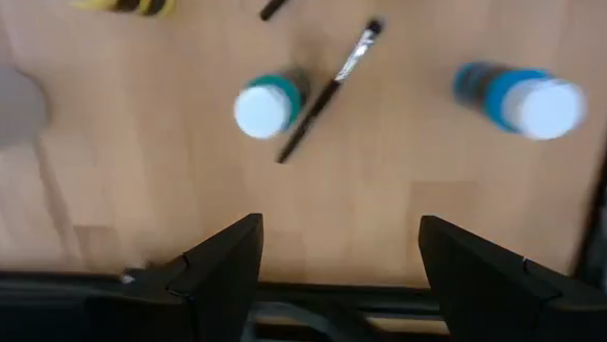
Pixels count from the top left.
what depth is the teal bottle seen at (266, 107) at approximately 0.171 metres
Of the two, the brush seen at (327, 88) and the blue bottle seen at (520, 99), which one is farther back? the brush
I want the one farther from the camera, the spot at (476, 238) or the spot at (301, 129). the spot at (301, 129)
